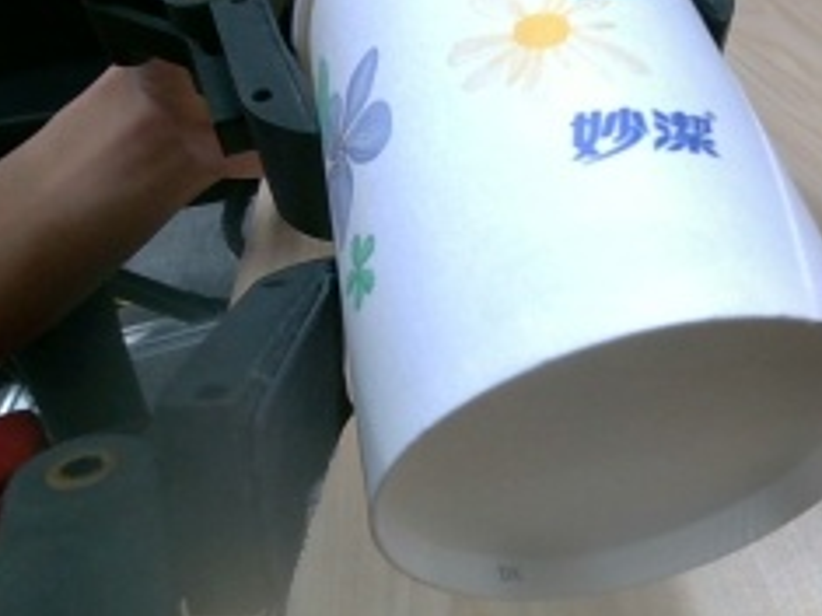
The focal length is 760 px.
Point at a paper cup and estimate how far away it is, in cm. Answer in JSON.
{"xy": [624, 372], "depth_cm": 5.8}
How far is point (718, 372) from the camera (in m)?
0.061
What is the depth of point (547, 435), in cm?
6.3
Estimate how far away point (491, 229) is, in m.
0.061
